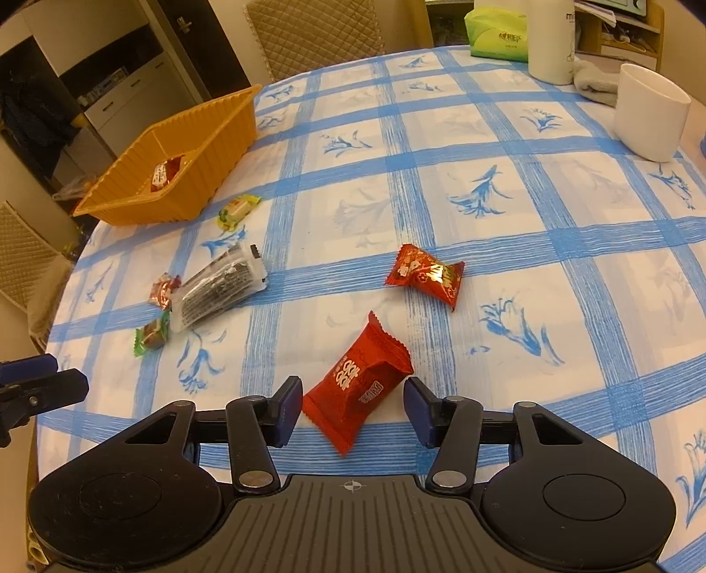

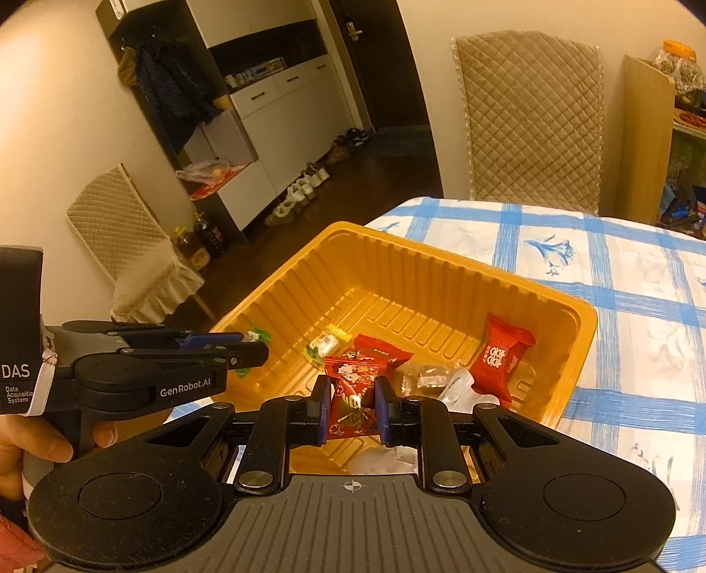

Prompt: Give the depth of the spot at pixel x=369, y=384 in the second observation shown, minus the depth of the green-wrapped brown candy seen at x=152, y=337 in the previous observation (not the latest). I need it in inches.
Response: -3.9 inches

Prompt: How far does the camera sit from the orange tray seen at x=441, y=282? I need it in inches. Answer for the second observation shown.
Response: 10.8 inches

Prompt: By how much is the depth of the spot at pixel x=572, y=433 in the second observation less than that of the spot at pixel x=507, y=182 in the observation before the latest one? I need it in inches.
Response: 1.7 inches

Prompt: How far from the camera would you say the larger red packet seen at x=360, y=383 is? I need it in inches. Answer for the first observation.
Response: 6.1 inches

